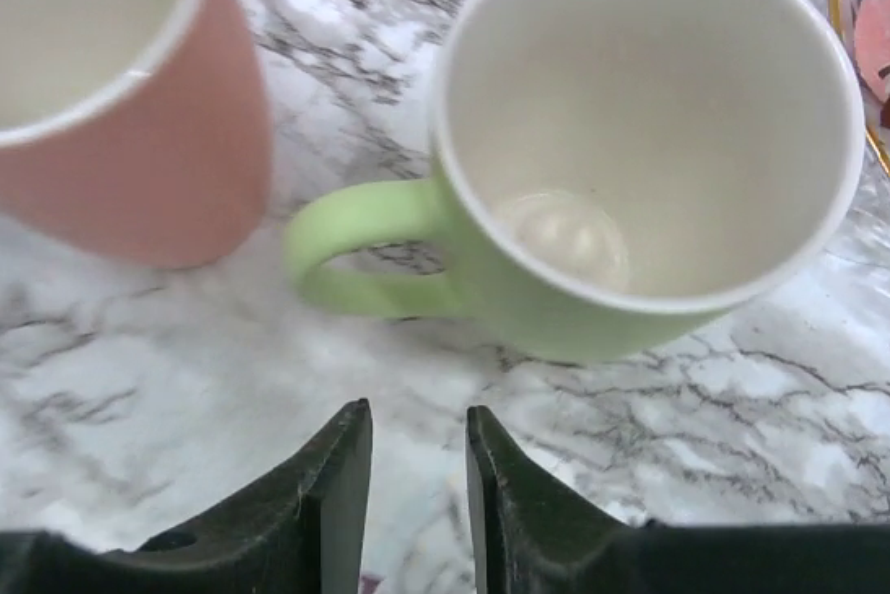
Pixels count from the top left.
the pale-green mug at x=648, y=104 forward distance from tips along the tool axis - 7.0 cm.
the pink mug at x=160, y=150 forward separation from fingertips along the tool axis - 3.7 cm.
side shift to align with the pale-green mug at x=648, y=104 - 6.0 cm right.
